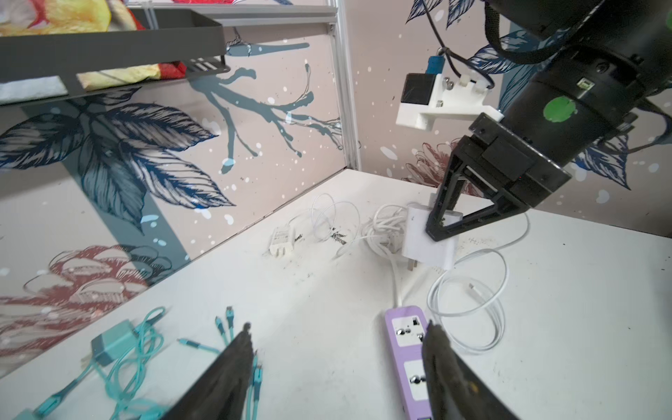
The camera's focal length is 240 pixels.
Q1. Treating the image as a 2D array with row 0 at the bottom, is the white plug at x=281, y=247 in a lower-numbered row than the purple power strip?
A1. No.

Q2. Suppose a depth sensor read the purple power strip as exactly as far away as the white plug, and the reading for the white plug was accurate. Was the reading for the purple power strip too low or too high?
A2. Too high.

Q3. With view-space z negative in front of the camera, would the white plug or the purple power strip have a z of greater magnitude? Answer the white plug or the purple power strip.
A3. The white plug.

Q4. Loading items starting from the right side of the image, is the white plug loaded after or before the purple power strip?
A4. After.

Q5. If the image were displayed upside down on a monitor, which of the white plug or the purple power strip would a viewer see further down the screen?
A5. The white plug.

